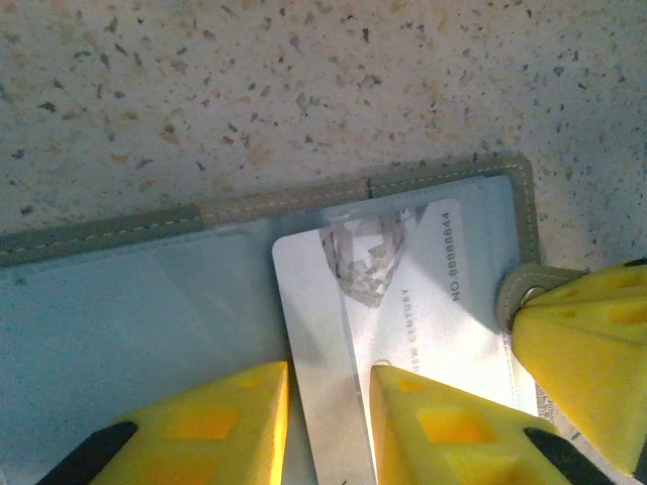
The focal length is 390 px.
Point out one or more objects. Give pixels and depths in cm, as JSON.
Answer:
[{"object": "credit card", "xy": [404, 293], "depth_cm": 11.2}, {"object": "tabletop", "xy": [303, 81], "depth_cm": 9.8}, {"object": "card holder", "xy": [131, 313], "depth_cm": 8.7}]

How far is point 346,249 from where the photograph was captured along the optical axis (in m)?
0.105

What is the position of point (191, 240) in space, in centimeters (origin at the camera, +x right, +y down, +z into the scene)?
(-3.0, 0.0, 9.1)

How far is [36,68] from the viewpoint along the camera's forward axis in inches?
3.07

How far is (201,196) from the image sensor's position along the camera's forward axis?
0.299 feet

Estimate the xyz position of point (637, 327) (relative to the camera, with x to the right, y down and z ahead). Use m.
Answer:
(0.071, 0.019, 0.088)

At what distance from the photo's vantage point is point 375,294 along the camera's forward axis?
10.9 centimetres

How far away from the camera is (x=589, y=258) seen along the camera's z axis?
141 millimetres

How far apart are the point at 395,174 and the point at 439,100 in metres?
0.026

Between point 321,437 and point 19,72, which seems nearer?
point 19,72

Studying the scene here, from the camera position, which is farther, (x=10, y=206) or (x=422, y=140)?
(x=422, y=140)

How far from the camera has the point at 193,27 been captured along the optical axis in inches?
3.47

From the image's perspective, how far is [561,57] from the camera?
0.130 meters

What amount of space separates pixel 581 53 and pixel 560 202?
5.2cm

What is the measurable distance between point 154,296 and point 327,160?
53mm

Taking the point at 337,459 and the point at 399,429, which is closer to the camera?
the point at 399,429

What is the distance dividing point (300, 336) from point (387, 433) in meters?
0.038

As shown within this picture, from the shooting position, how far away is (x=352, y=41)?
0.102m
